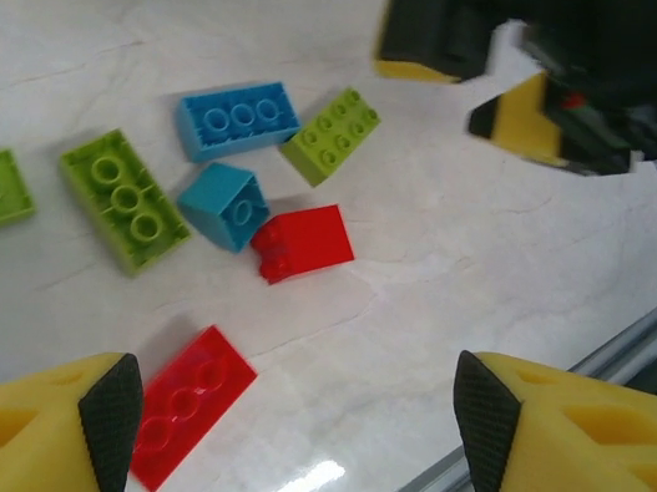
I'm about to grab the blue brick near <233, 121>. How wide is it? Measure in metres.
approx. 0.035 m
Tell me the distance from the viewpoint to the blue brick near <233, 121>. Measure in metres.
approx. 0.266 m
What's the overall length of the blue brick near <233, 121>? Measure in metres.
approx. 0.066 m
